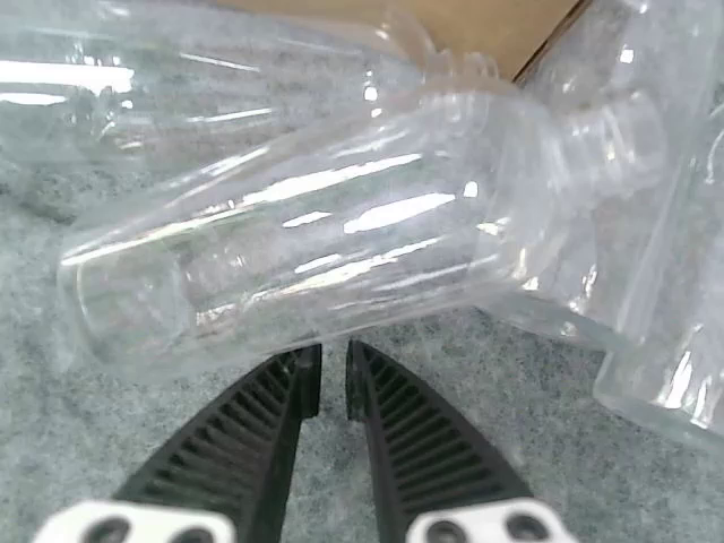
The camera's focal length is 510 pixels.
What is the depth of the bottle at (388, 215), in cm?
14.3
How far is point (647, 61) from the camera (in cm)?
15.6
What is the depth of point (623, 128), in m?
0.150
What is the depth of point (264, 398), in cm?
10.6
